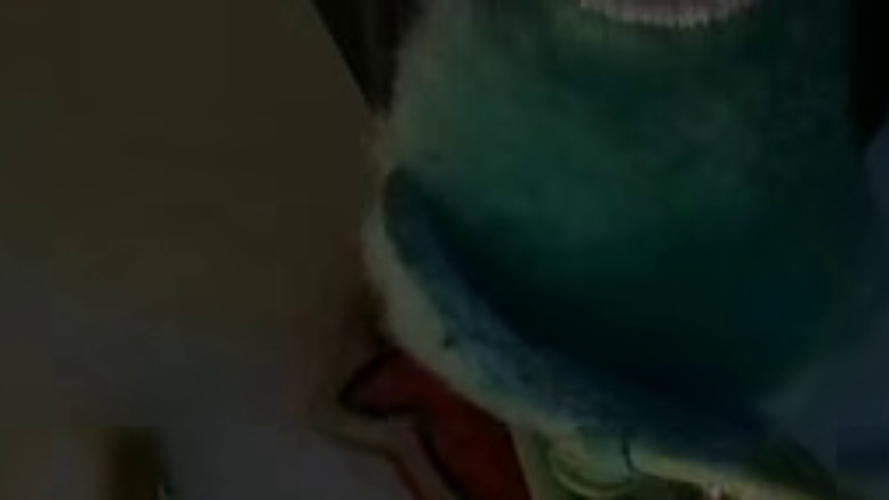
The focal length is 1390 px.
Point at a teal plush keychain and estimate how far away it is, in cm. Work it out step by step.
Location: (621, 239)
Endpoints: (380, 296), (854, 159)
Span in the image = √((854 - 380)² + (296 - 159)²) = 493 px
Real span ≈ 2.8 cm
Depth = focal length × real span / span in the image = 1390 × 2.8 / 493 = 7.9 cm
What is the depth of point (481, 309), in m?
0.076
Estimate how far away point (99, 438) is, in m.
0.111
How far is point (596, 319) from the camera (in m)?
0.077
